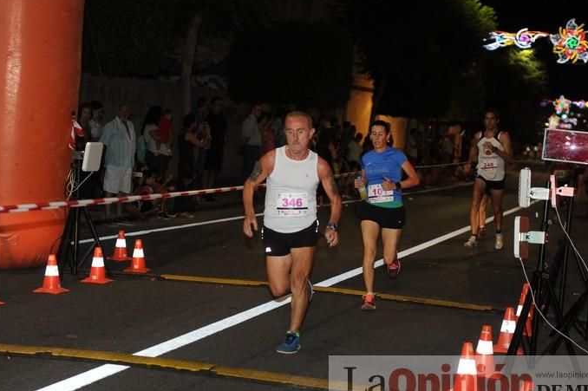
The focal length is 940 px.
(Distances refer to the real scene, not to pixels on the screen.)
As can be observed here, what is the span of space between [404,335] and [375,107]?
3067 centimetres

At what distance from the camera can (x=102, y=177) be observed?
16.8 metres

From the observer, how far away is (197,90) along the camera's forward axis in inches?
1129

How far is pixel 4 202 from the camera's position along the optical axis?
1056cm

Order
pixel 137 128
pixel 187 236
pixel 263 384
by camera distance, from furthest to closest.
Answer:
pixel 137 128
pixel 187 236
pixel 263 384

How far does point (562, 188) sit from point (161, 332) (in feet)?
11.1

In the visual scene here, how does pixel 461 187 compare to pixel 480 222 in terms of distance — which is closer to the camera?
pixel 480 222

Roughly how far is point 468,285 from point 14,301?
5.05 meters

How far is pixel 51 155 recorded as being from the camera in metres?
10.9

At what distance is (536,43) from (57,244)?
6238 cm

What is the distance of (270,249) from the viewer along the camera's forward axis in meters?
7.40

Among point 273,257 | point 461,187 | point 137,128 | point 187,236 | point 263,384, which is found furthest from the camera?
point 461,187

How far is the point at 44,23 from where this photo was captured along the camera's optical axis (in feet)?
35.1

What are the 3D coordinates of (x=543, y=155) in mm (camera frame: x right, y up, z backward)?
(1731, 277, -6472)

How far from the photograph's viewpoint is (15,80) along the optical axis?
10570mm

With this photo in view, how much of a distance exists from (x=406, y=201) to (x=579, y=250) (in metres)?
9.56

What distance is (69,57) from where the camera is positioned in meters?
11.1

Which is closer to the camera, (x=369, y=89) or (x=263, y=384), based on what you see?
(x=263, y=384)

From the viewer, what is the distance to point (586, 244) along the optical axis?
52.0 feet

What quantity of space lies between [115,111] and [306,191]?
16614mm

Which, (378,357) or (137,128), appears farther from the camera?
(137,128)

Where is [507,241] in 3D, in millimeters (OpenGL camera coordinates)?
(3612, -777, -15767)

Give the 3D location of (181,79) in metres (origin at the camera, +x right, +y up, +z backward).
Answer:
(-2.99, 3.10, -25.00)
